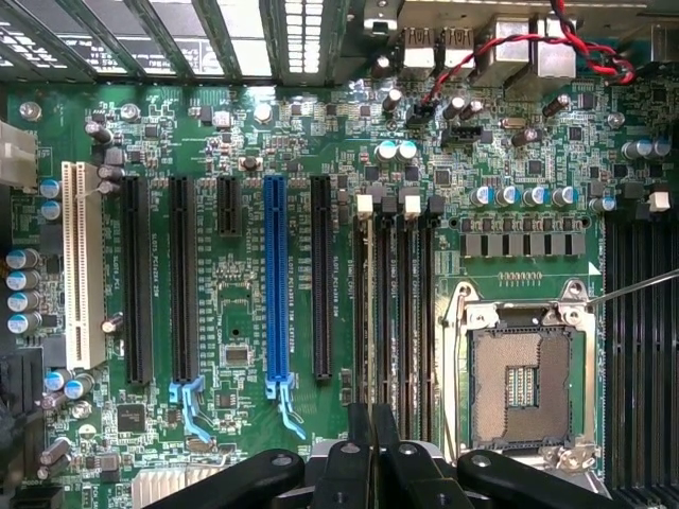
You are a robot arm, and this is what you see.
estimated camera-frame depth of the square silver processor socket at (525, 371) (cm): 20.2
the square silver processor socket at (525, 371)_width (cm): 4.8
